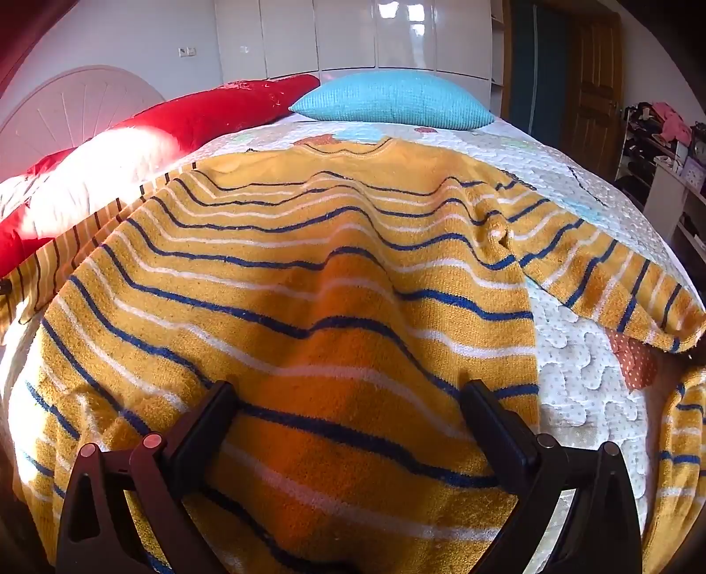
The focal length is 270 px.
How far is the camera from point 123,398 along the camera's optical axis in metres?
0.101

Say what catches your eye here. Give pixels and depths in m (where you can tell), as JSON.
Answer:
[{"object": "sweater", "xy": [336, 274], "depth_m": 0.123}, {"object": "quilt", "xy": [587, 398]}]

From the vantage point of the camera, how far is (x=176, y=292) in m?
0.153

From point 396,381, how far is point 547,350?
91 millimetres

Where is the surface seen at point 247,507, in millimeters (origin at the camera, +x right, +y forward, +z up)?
(-33, 66, -66)

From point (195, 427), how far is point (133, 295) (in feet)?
0.481

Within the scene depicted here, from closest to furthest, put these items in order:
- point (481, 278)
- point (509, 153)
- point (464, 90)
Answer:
point (481, 278)
point (509, 153)
point (464, 90)

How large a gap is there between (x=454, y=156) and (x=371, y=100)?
34.3 cm

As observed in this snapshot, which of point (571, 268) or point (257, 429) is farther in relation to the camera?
point (571, 268)

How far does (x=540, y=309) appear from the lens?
0.130 meters

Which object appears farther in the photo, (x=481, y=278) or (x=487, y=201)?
(x=487, y=201)

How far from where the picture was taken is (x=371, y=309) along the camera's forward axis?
10.5 centimetres

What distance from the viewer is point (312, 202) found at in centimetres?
19.1

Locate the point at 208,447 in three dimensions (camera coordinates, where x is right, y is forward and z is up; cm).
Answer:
(-4.7, 7.4, -4.9)

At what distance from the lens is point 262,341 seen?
120mm

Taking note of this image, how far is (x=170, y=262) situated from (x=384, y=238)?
0.162 metres

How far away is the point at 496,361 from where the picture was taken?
104 mm

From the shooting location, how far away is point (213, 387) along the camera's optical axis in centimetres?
9.2
